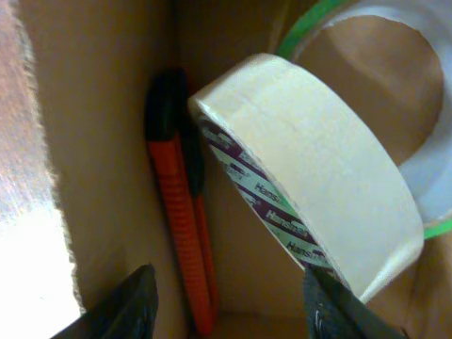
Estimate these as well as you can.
<question>Lateral shift needed to align the end effector with the tape roll located at <354, 194>? I need it in cm.</question>
<answer>My estimate is 3.5 cm to the right.</answer>
<question>What's the gripper-frame vertical offset between the gripper's line and the tape roll located at <354, 194>? I need it in cm.</question>
<answer>About 2.8 cm up.</answer>
<question>What's the approach-axis offset to the tape roll located at <354, 194> from the fingertips? I need it in cm.</question>
<answer>Around 0.5 cm forward.</answer>
